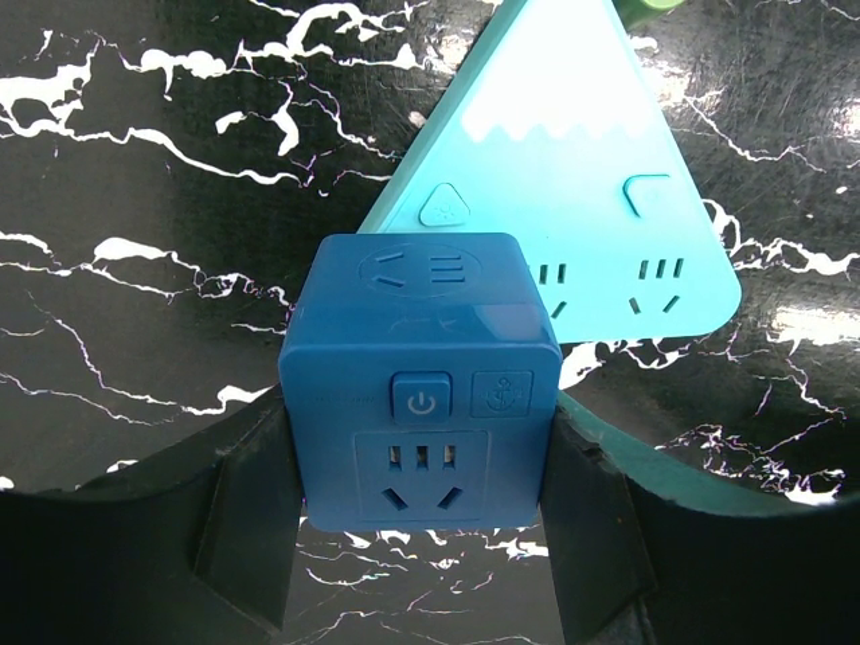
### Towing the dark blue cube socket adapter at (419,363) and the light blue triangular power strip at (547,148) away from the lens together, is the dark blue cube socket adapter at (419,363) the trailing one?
Yes

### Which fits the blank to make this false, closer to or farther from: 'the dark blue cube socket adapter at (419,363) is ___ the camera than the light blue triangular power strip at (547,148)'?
Farther from

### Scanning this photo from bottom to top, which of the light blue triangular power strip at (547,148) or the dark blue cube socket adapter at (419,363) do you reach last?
The light blue triangular power strip

